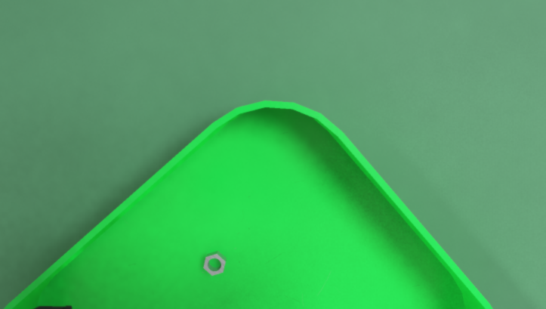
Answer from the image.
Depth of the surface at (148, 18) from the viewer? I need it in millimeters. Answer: About 218 mm.
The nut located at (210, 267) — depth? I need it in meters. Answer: The depth is 0.225 m.
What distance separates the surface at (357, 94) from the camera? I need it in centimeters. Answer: I'd say 22.1 cm.
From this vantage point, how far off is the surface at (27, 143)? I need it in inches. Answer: Estimated at 8.9 in.
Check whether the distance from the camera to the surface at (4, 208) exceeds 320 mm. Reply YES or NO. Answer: NO
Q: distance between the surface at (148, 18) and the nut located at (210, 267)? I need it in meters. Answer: I get 0.122 m.
